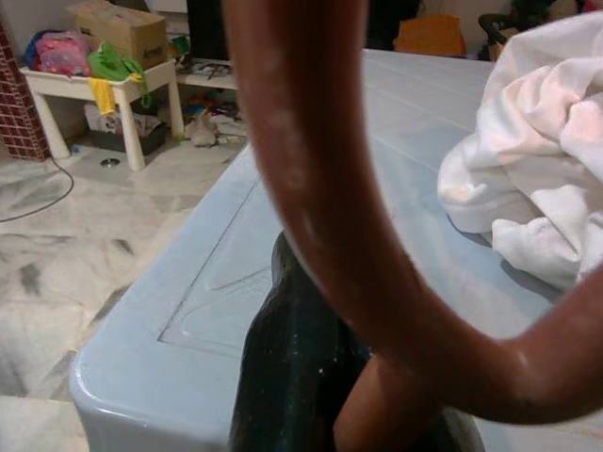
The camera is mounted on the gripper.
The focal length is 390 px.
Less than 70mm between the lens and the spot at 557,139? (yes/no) No
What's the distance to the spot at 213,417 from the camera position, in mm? Approx. 117mm
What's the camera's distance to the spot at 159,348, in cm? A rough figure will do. Approx. 14cm
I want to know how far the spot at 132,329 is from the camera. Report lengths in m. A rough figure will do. Approx. 0.14m
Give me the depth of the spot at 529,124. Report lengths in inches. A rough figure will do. Approx. 7in
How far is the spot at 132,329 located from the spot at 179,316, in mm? Approx. 17mm
